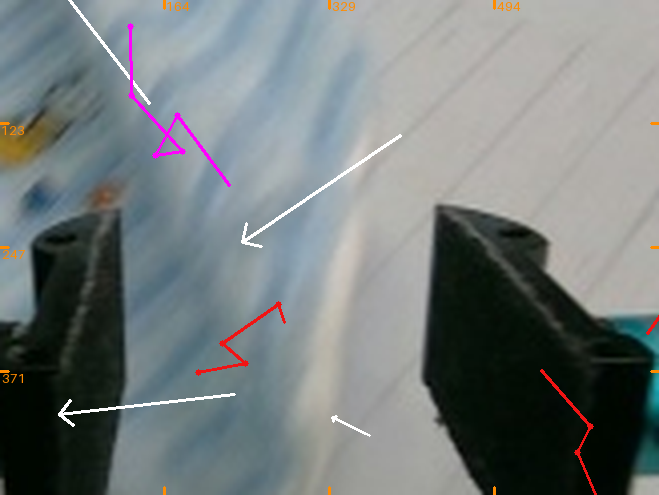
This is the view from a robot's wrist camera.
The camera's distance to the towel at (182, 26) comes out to 25.0 cm.
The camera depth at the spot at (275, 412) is 17.7 cm.
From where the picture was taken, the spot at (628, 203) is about 21.6 cm away.
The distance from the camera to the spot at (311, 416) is 17.7 cm.
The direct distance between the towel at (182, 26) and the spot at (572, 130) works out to 11.0 cm.
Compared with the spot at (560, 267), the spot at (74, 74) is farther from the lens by 4.8 cm.
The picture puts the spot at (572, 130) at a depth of 23.3 cm.
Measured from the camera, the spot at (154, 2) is 25.6 cm away.
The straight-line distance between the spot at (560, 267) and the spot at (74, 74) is 14.5 cm.
